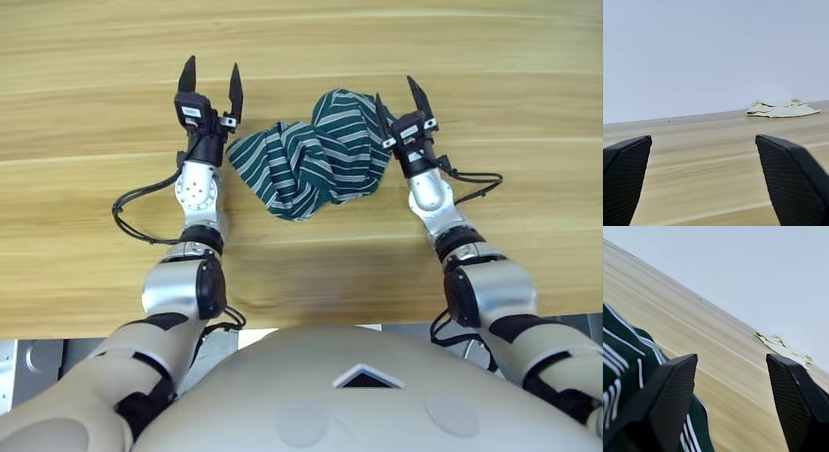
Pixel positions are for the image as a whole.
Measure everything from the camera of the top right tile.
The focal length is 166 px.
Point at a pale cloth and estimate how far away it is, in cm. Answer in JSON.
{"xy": [783, 107], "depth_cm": 56.2}
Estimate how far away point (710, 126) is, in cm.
45.0
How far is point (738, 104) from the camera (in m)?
0.587
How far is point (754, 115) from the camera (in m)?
0.545
